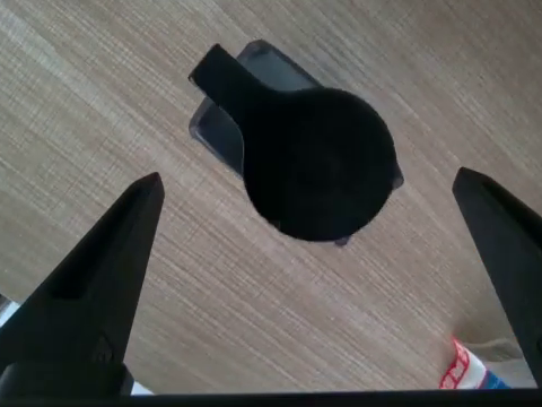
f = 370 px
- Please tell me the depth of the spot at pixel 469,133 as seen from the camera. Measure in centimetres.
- 20.3 cm.
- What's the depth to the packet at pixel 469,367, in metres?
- 0.240 m.
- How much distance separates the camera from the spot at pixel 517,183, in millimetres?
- 211 mm.
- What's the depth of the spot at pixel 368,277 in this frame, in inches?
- 8.6 in.
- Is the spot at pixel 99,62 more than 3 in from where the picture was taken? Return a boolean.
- True
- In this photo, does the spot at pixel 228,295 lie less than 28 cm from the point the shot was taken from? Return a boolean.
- True
